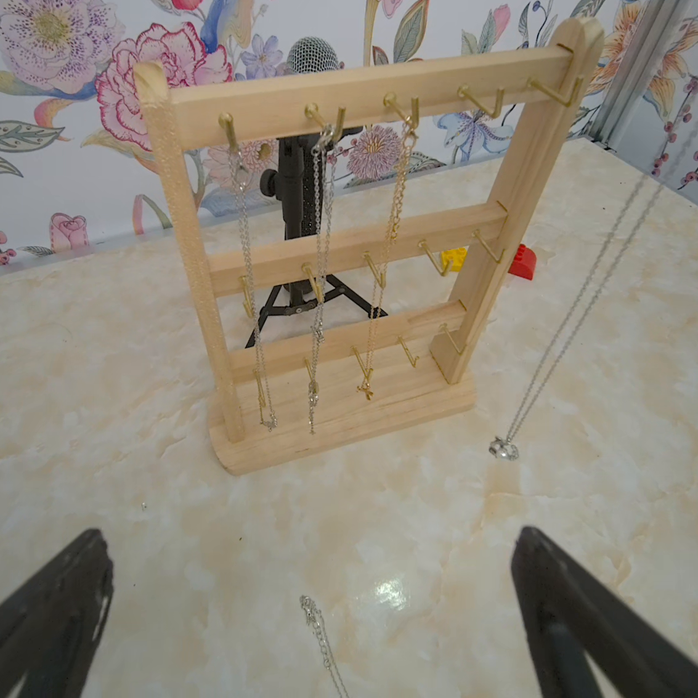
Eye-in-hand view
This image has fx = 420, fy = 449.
wrist cam: the pale wooden jewelry display stand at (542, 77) above or below the jaws' center line, how far
Target offset 9.5 cm up.
wrist cam: the black tripod above or below the jaws' center line, how far
Target offset 2.6 cm up.
remaining gripper advance to the black tripod?
29.3 cm ahead.
If we only count the gripper's forward direction, how far is the pale wooden jewelry display stand from the fingertips?
Estimated 17.9 cm.
Which side would I find the black tripod on relative to my fingers, left or right?
Should be left.
